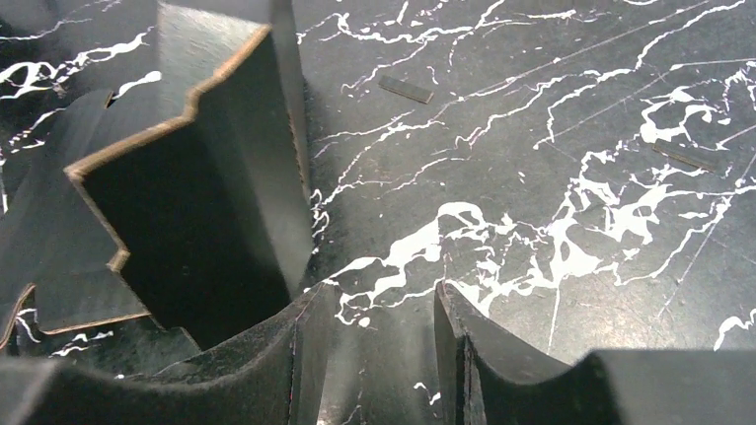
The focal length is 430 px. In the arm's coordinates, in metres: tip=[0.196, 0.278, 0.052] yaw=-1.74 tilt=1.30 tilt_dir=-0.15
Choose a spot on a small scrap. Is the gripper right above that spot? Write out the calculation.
Small scrap: pixel (392, 84)
Going straight down, the gripper lands at: (390, 319)
Gap right in the image ≈ 0.001 m
Gap up in the image ≈ 0.129 m
Image right, in the arm's axes = (cos(yaw), sin(yaw)) = (cos(-1.74), sin(-1.74)) = (-0.168, -0.986)
Image up, in the arm's axes = (-sin(yaw), cos(yaw)) = (0.986, -0.168)
Move = gap right × image right + gap up × image up = 0.001 × (-0.168, -0.986) + 0.129 × (0.986, -0.168) = (0.127, -0.023) m
New position = tip + move = (0.196, 0.278) + (0.127, -0.023) = (0.323, 0.255) m
Distance to move = √(0.127² + (-0.023)²) = 0.129 m
Lined up (within 0.02 m)? 0.129 ≥ 0.02, so no
